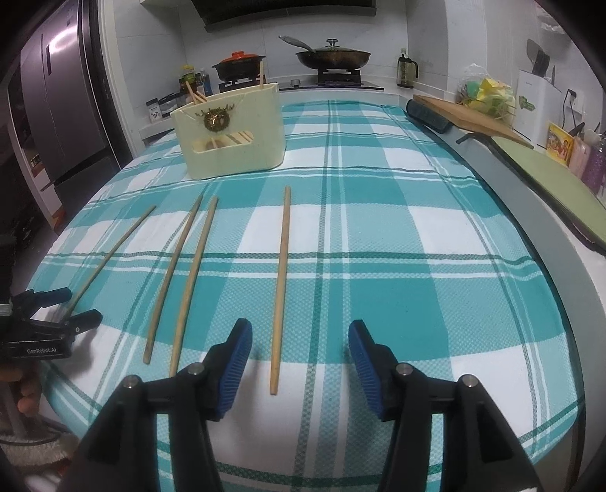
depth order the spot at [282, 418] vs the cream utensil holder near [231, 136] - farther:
The cream utensil holder near [231, 136].
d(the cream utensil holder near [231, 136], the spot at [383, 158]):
233 millimeters.
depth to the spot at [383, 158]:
326 millimeters.
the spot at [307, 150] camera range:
365 millimeters.
